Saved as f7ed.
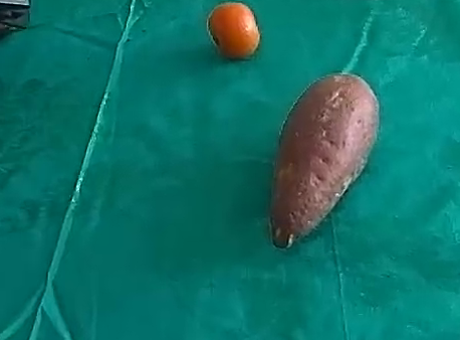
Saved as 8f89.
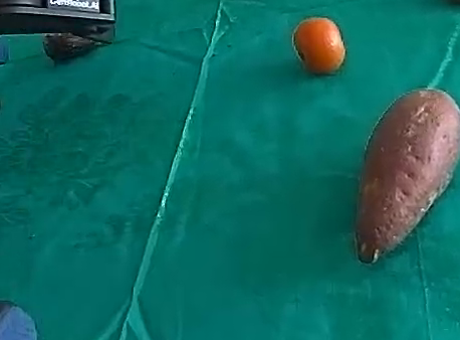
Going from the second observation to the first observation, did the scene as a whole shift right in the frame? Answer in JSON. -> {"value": "no"}
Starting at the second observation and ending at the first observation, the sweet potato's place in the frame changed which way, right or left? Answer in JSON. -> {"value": "left"}
